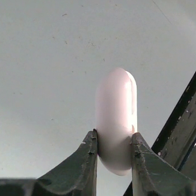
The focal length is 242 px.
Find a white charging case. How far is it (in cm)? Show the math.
Location: (117, 107)
Opposite edges: (116, 68), (116, 174)
Apparent size = 174 - 68 = 106 px
Physical size ~ 6.3 cm
Distance = focal length * physical size / apparent size = 242 * 6.3 / 106 = 14.4 cm
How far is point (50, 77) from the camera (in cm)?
33.5
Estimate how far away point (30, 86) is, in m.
0.323
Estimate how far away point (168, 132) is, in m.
0.439
